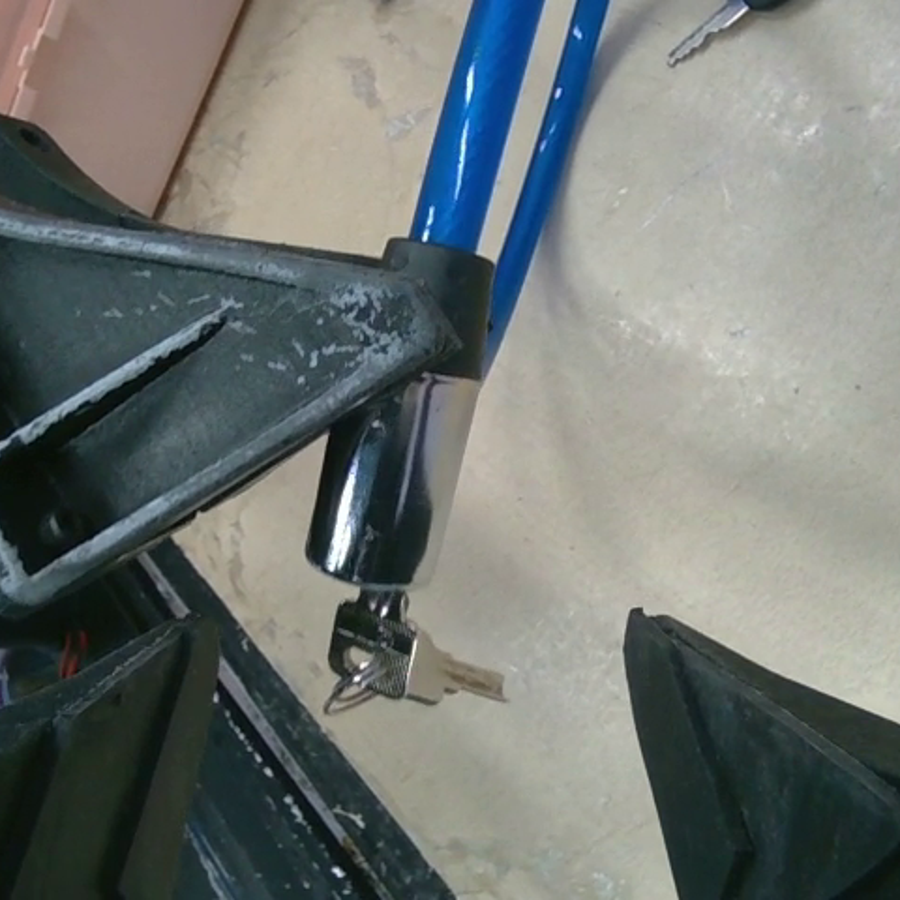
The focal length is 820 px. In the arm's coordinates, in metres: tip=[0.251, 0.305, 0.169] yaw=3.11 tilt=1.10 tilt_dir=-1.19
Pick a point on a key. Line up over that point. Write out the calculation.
Key: at (685, 47)
Where the gripper would land: (714, 647)
Gap right in the image ≈ 0.012 m (as if seen from straight overhead; perspective puts the point's pixel left of the landing spot)
Gap up in the image ≈ 0.211 m
Image right, in the arm's axes = (cos(yaw), sin(yaw)) = (cos(3.11), sin(3.11)) = (-1.000, 0.032)
Image up, in the arm's axes = (-sin(yaw), cos(yaw)) = (-0.032, -1.000)
Move = gap right * image right + gap up * image up = 0.012 * (-1.000, 0.032) + 0.211 * (-0.032, -1.000) = (-0.019, -0.211) m
Goal = tip + move = (0.251, 0.305) + (-0.019, -0.211) = (0.232, 0.094) m
Length of the move = sqrt((-0.019)^2 + (-0.211)^2) = 0.212 m
Already lined up (within 0.02 m)? 0.212 >= 0.02, so no
